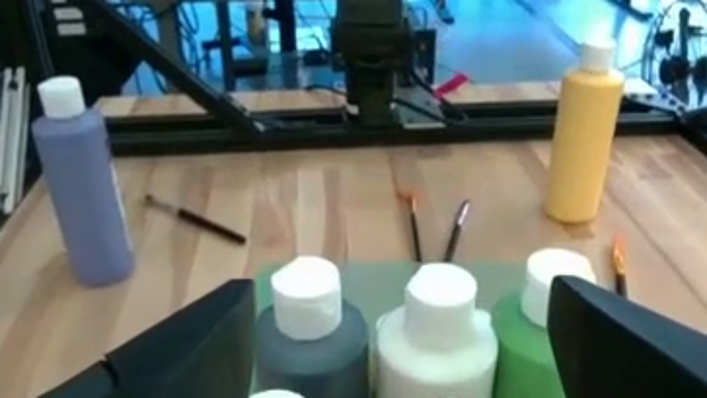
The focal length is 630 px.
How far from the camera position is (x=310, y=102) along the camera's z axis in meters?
0.803

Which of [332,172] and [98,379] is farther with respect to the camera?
[332,172]

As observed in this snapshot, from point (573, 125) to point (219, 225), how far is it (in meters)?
0.323

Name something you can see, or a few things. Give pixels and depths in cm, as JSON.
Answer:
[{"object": "bottles", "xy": [439, 346], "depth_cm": 24.4}, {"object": "yellow bottle", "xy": [579, 139], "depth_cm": 54.0}]

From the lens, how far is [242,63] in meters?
2.967

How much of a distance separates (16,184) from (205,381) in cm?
63.5

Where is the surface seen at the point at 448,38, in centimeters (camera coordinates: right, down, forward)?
(57.1, -96.0, 378.8)

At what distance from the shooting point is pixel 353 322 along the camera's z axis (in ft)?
0.856

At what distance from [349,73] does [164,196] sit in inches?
9.43

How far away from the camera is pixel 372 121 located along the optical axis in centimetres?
72.0

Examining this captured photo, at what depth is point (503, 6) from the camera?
4434 millimetres

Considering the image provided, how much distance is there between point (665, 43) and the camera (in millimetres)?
2457

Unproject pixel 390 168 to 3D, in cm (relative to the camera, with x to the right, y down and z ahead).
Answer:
(4.0, -3.2, 67.8)

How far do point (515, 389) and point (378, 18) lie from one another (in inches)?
18.83

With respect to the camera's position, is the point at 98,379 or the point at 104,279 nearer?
the point at 98,379

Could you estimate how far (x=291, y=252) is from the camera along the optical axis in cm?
54.8

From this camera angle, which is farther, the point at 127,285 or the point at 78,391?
the point at 127,285

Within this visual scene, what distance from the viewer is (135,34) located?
645mm
